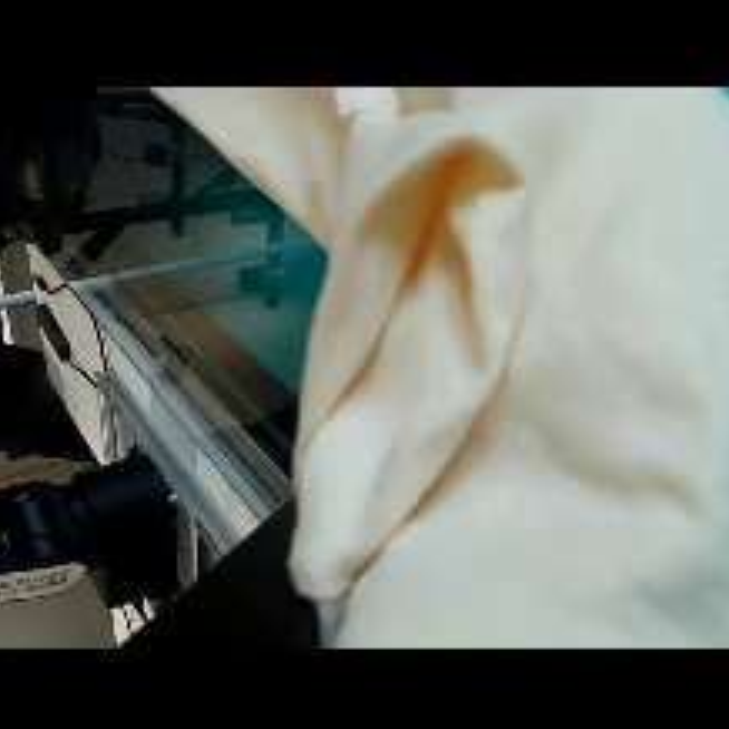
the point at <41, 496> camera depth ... 28.0 inches
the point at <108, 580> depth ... 28.5 inches
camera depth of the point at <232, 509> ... 25.6 inches
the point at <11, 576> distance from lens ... 27.8 inches
